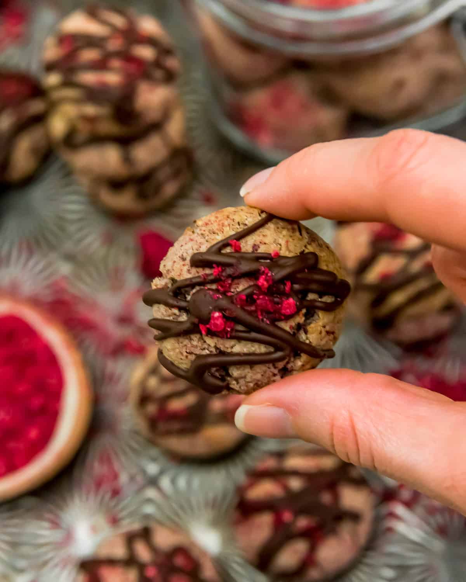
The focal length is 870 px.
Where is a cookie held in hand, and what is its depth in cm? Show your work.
Pixel: (247, 301)
Edges: (156, 336), (339, 266)
Size in the image = √((339 − 156)² + (336 − 266)²) = 196 px
Physical size ≈ 4.3 cm
Depth = focal length × physical size / size in the image = 870 × 4.3 / 196 = 19.1 cm
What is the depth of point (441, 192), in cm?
17.8
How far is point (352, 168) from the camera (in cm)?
19.4
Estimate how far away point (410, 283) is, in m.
0.264
